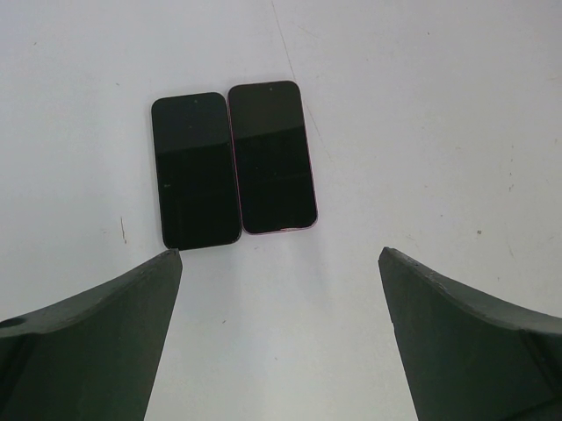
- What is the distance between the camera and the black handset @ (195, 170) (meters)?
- I'd estimate 0.329 m.
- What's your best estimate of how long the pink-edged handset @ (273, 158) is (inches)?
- Estimated 6.0 in.
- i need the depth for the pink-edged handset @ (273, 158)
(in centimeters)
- Estimated at 33.6 cm.
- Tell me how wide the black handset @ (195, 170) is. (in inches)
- About 2.8 in across.
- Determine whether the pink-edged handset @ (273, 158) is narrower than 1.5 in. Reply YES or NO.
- NO
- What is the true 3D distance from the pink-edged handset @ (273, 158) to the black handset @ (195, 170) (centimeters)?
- I get 7.6 cm.
